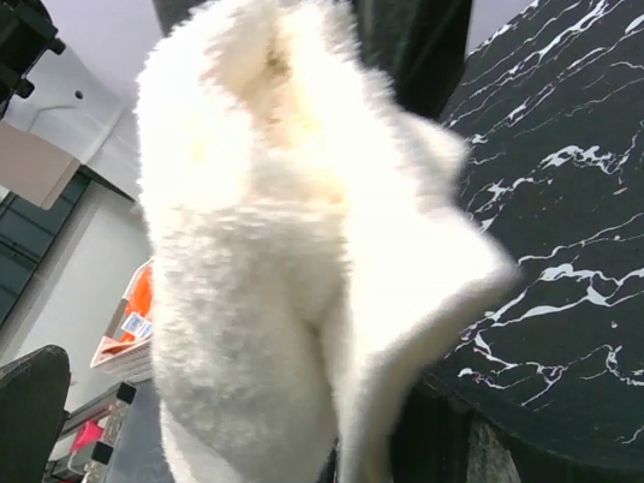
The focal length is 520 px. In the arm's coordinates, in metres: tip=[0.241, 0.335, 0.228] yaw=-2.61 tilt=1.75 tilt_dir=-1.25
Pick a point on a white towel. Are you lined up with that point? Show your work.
White towel: pixel (256, 276)
Where the gripper would land if it went straight down: below the image
Gap right in the image ≈ 0.045 m
Gap up in the image ≈ -0.044 m (measured parallel to the ground, though from here the point appears above the landing spot)
Image right, in the arm's axes = (cos(yaw), sin(yaw)) = (cos(-2.61), sin(-2.61)) = (-0.862, -0.507)
Image up, in the arm's axes = (-sin(yaw), cos(yaw)) = (0.507, -0.862)
Move = gap right * image right + gap up * image up = 0.045 * (-0.862, -0.507) + (-0.044) * (0.507, -0.862) = (-0.061, 0.015) m
Goal = tip + move = (0.241, 0.335) + (-0.061, 0.015) = (0.180, 0.350) m
Length of the move = sqrt((-0.061)^2 + 0.015^2) = 0.063 m
Lined up (within 0.02 m)? 0.063 >= 0.02, so no
